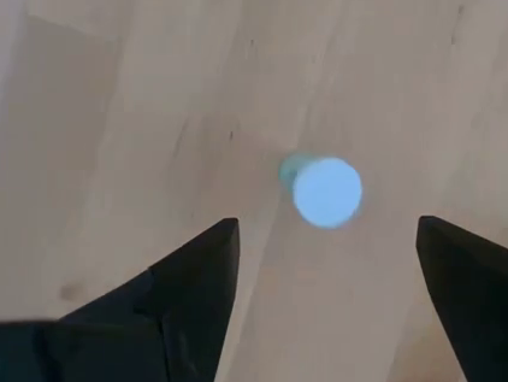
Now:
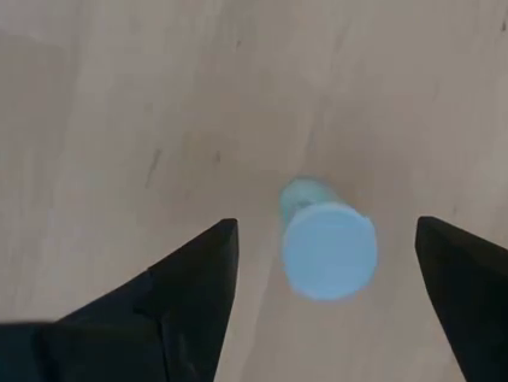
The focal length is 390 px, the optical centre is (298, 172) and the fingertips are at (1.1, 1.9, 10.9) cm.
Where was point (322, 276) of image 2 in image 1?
[323, 207]
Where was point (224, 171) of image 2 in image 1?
[235, 148]
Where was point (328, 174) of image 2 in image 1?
[318, 150]
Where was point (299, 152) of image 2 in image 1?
[296, 133]
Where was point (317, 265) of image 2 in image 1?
[321, 200]
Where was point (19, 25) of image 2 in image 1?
[77, 22]
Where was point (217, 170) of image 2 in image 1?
[230, 147]
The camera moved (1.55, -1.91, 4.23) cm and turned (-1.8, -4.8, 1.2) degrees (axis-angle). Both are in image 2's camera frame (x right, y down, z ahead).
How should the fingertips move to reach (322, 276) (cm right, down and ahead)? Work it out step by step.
In image 1: (323, 207)
Lens distortion: small
With the camera's turn undone = (323, 207) rotated by (1.8, 4.8, -1.2) degrees = (357, 194)
Shift in y = 194 − 276 = -82 px
Pixels from centre = 194 − 172 = 22 px
Depth = (focal length × move down − pixels from centre × move ahead) / shift = (390 × (-1.91) − 22 × 4.23) / (-82) = (-744.9 − 93.06) / (-82) = -837.96 / (-82) = 10.2 cm
Right of the camera = (x − centre x) × depth / focal length = (322 − 298) × 10.2 / 390 = 0.6 cm
Down from the camera = (y − centre y) × depth / focal length = (276 − 172) × 10.2 / 390 = 2.7 cm
Offset = (right, down, depth) − fingertips = (0.6, 2.7, 10.2) − (1.1, 1.9, 10.9) = (-0.5, 0.8, -0.7) cm
Between the fingers? yes
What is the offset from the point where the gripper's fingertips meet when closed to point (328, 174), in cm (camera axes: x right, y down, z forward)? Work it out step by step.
In image 1: (318, 150)
Lens distortion: small
With the camera's turn undone = (318, 150) rotated by (1.8, 4.8, -1.2) degrees = (350, 137)
Shift in y = 137 − 174 = -37 px
Pixels from centre = 137 − 172 = -35 px
Depth = (focal length × move down − pixels from centre × move ahead) / shift = (390 × (-1.91) − (-35) × 4.23) / (-37) = (-744.9 − (-148.05)) / (-37) = -596.85 / (-37) = 16.1 cm
Right of the camera = (x − centre x) × depth / focal length = (328 − 298) × 16.1 / 390 = 1.2 cm
Down from the camera = (y − centre y) × depth / focal length = (174 − 172) × 16.1 / 390 = 0.1 cm
Offset = (right, down, depth) − fingertips = (1.2, 0.1, 16.1) − (1.1, 1.9, 10.9) = (0.1, -1.8, 5.2) cm
Between the fingers? no
